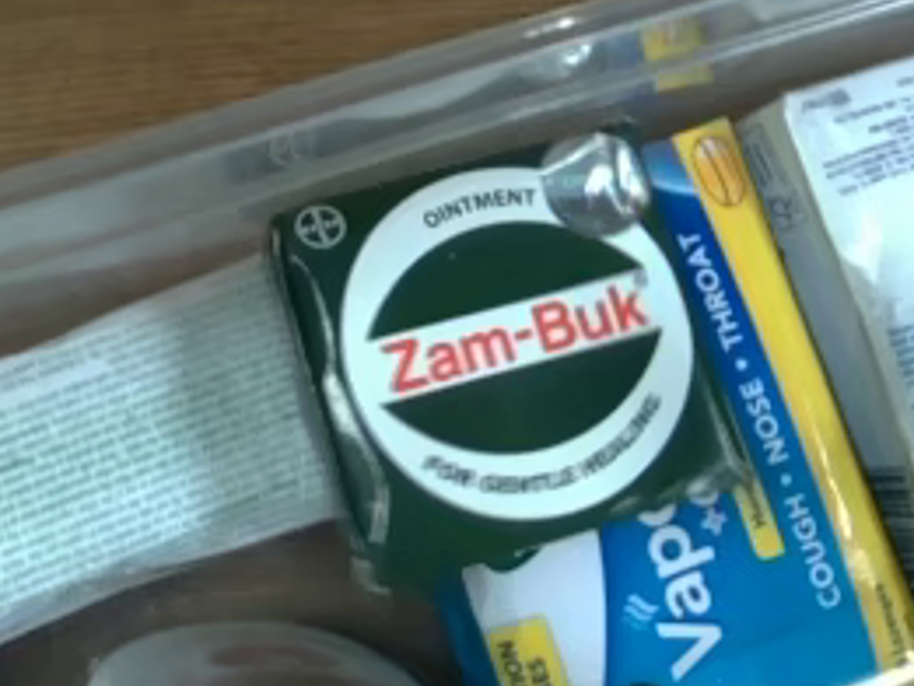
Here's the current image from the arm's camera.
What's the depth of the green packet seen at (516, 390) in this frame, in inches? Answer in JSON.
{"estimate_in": 6.8}
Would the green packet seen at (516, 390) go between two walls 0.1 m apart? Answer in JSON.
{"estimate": true}
